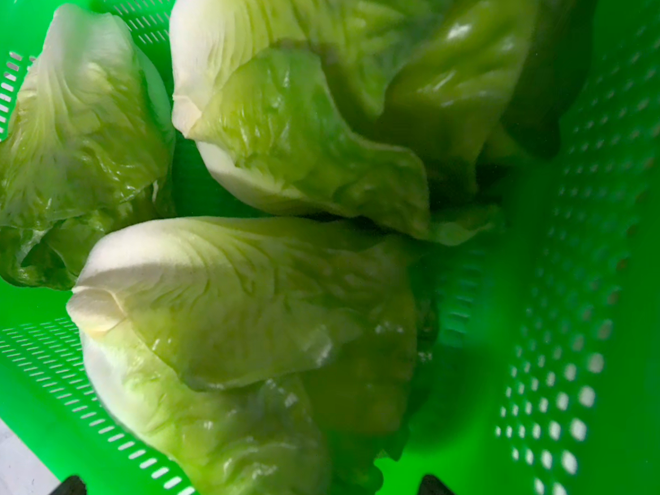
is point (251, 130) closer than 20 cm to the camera Yes
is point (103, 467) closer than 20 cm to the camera Yes
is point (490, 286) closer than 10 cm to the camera No
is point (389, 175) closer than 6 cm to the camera No
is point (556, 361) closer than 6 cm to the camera No
